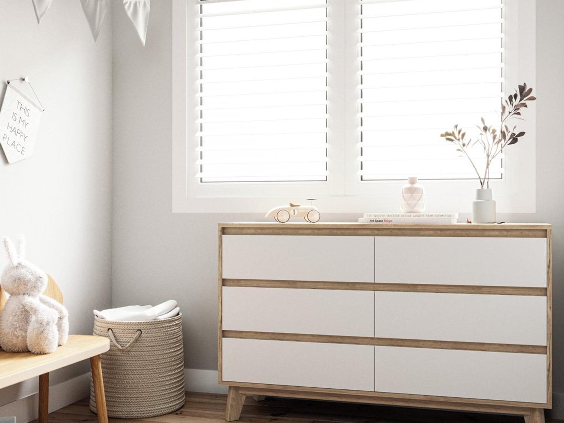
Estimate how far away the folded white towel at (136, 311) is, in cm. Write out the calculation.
Edges: (96, 317), (178, 306)
True span ≈ 37.4 cm
Apparent span = √((178 - 96)² + (317 - 306)²) = 83 px
Focal length ≈ 630 px
Depth = focal length · true span / apparent span = 630 · 37.4 / 83 = 283.9 cm
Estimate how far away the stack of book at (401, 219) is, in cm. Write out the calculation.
Edges: (358, 218), (457, 218)
True span ≈ 39.1 cm
Apparent span = 457 - 358 = 99 px
Depth = focal length · true span / apparent span = 630 · 39.1 / 99 = 248.8 cm
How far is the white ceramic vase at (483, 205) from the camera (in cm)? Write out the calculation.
Edges: (484, 188), (483, 223)
True span ≈ 14.0 cm
Apparent span = √((484 - 483)² + (223 - 188)²) = 35 px
Depth = focal length · true span / apparent span = 630 · 14.0 / 35 = 252.0 cm
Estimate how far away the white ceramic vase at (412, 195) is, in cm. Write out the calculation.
Edges: (413, 176), (413, 214)
True span ≈ 15.6 cm
Apparent span = 214 - 176 = 38 px
Depth = focal length · true span / apparent span = 630 · 15.6 / 38 = 258.6 cm
